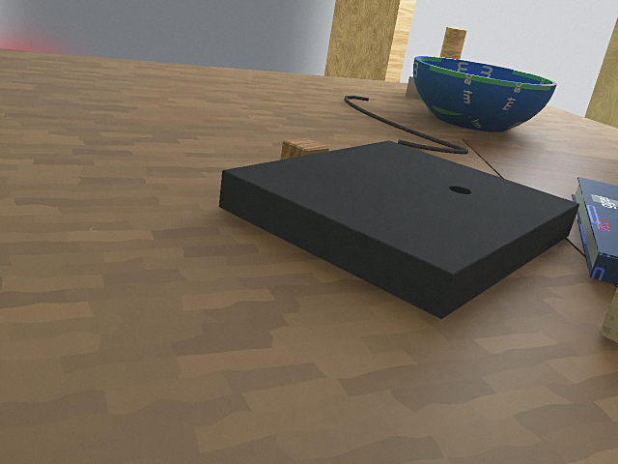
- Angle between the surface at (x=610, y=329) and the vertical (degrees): 0 deg
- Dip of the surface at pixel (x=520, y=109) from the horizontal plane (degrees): 62 deg
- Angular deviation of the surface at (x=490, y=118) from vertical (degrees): 43 deg
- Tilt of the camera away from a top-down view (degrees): 67 deg
